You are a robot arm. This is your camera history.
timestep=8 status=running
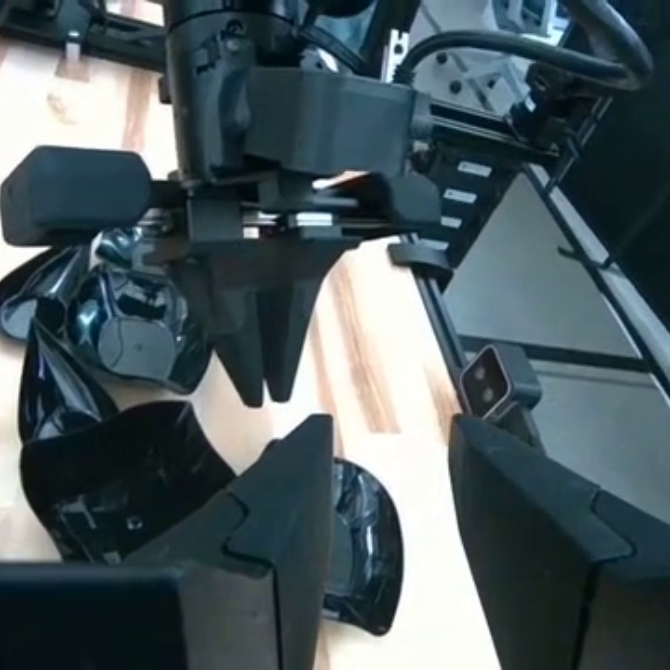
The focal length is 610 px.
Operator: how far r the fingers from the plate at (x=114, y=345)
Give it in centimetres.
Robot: 28.2 centimeters
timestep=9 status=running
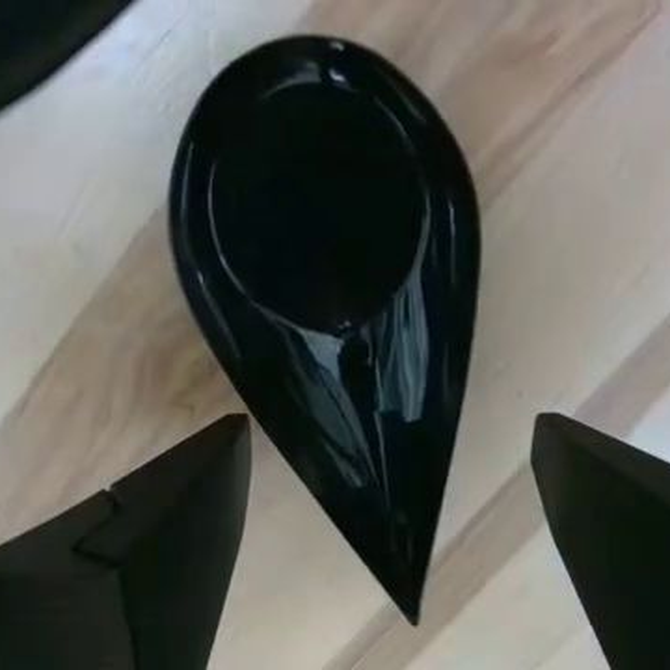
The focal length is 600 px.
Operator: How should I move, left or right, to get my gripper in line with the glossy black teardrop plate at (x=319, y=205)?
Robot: left
